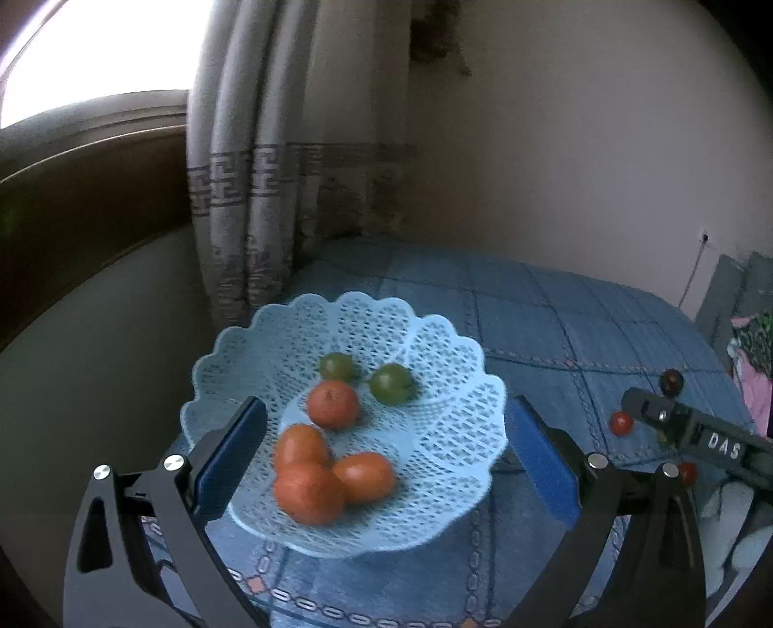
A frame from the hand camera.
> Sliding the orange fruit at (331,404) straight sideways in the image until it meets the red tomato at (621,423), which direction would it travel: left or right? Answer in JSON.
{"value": "right"}
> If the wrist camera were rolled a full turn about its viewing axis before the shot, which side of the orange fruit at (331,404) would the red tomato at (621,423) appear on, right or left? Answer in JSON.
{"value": "right"}
